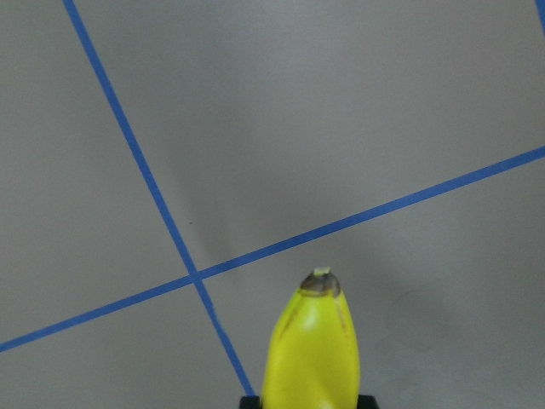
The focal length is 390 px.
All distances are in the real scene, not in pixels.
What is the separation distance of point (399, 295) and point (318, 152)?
17.1 centimetres

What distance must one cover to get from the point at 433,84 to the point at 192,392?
1.376 ft

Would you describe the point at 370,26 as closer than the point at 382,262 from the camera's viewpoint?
Yes

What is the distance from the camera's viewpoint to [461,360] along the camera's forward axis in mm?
419

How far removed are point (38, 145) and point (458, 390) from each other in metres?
0.52

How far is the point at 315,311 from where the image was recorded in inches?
5.76

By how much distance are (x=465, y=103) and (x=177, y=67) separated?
0.27 m

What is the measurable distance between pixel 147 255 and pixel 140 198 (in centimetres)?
6.2

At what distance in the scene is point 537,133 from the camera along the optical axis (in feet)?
1.19

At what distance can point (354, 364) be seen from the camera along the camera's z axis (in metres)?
0.15

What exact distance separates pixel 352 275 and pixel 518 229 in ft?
0.55

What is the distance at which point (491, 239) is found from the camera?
388 millimetres

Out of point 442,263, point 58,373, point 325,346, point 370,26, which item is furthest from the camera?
point 58,373

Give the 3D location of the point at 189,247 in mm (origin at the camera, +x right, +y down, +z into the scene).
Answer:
(-89, 47, 418)

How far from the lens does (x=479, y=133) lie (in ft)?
1.21

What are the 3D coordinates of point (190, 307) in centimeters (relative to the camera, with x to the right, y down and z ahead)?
(-9.1, 11.5, 43.4)

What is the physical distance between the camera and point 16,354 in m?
0.47

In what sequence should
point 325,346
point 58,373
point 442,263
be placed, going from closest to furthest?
point 325,346
point 442,263
point 58,373

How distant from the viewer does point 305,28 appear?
36.2cm

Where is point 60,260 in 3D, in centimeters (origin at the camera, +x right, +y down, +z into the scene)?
(-23.6, 6.3, 43.5)

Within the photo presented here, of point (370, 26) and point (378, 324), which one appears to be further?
point (378, 324)

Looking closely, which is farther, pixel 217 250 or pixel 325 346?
pixel 217 250

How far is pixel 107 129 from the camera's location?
0.40m
